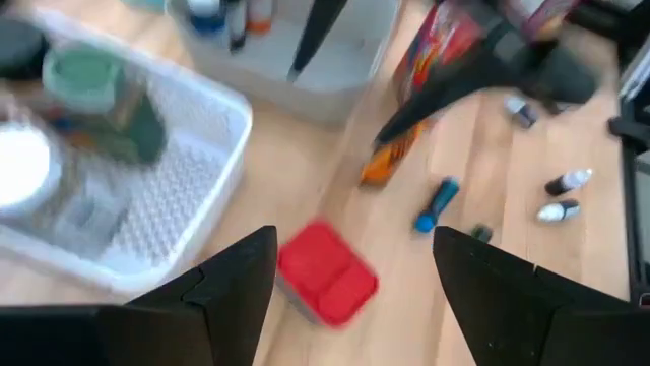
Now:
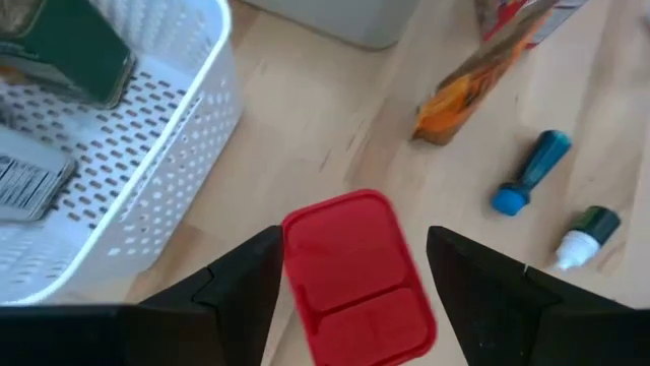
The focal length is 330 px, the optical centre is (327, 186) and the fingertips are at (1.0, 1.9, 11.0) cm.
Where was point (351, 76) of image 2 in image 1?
[318, 146]
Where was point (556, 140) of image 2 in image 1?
[450, 183]
